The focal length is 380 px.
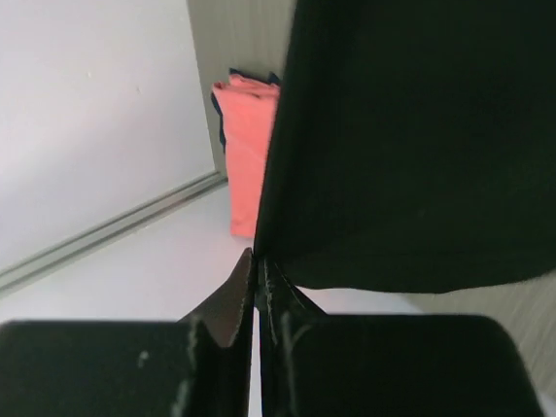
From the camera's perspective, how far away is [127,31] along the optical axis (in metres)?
0.527

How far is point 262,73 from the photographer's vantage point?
0.498m

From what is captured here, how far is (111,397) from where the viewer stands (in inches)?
1.16

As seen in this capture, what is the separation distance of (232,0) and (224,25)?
4.3 cm

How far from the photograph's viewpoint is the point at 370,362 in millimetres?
32

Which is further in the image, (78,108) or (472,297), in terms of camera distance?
(78,108)

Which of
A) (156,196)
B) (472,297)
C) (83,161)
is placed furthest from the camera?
(156,196)

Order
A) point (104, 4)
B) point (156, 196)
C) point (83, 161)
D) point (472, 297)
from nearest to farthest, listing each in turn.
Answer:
point (472, 297)
point (104, 4)
point (83, 161)
point (156, 196)

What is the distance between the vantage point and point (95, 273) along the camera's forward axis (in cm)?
57.2

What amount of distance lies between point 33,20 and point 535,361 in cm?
66.9

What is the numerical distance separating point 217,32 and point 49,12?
0.691 feet

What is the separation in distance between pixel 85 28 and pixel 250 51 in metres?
0.219

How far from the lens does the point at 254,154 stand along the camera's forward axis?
1.686ft

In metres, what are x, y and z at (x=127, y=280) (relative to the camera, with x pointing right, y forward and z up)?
(-0.223, 0.560, -0.107)

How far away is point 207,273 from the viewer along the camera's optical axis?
566 mm

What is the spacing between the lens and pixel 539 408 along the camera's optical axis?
0.030m

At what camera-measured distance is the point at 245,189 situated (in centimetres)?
57.1

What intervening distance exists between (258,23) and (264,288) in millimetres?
437

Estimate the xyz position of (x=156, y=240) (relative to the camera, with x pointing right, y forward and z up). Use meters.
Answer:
(-0.202, 0.627, -0.053)

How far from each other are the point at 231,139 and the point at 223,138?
9.7 cm

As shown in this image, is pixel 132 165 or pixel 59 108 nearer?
pixel 59 108

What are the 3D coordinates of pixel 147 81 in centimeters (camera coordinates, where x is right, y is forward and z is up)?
(-20.1, 57.8, 19.5)

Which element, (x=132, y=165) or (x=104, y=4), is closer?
(x=104, y=4)
